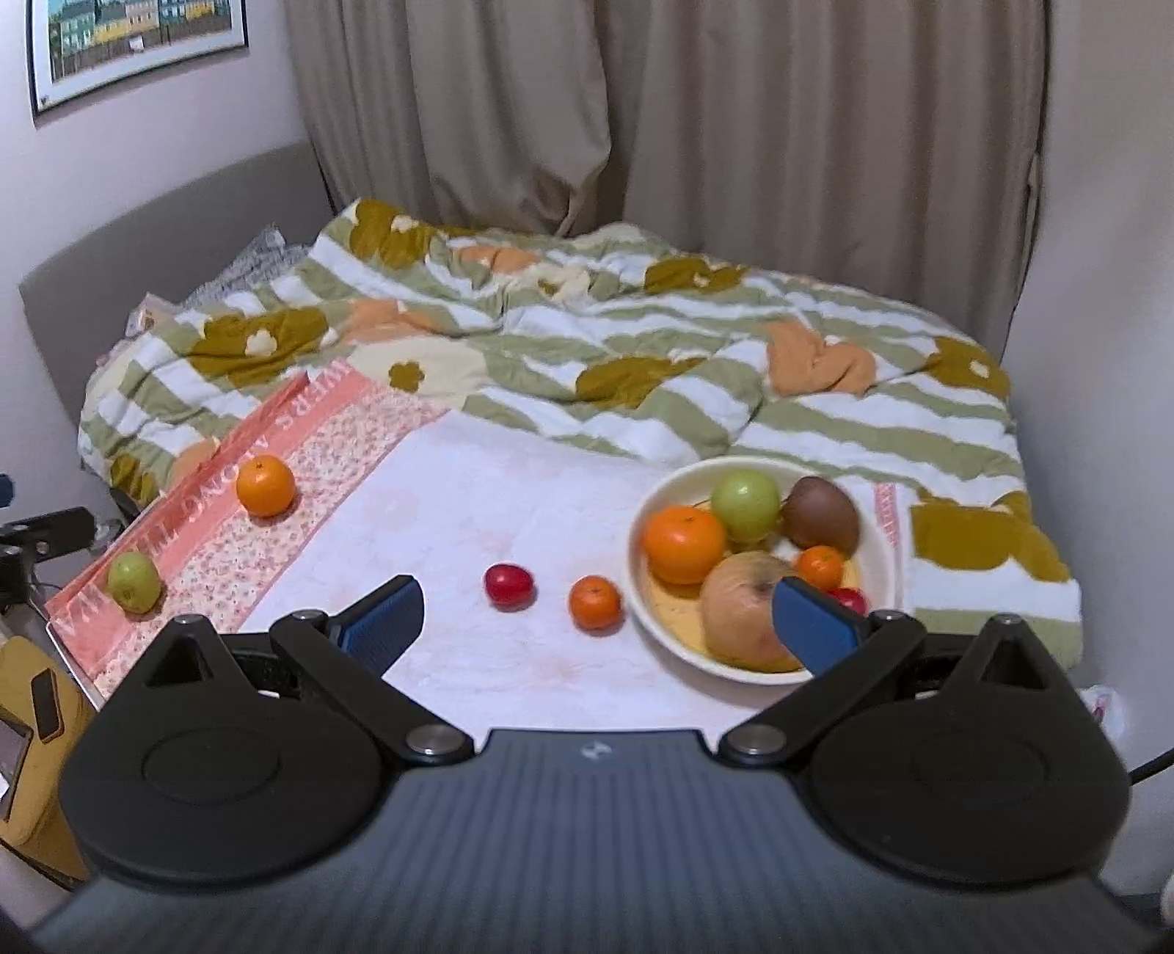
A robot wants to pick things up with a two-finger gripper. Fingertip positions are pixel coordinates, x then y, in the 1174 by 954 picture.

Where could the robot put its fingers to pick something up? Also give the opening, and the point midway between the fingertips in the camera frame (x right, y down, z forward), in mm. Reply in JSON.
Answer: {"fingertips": [[474, 590], [546, 591]], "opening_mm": 52, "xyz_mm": [-59, 99, 380]}

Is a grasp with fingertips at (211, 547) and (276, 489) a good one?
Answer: No

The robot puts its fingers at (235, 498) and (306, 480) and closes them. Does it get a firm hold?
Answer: Yes

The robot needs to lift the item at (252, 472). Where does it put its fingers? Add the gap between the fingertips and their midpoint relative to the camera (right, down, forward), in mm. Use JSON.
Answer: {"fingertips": [[237, 522], [298, 465]], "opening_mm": 86, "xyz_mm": [-302, 38, 445]}

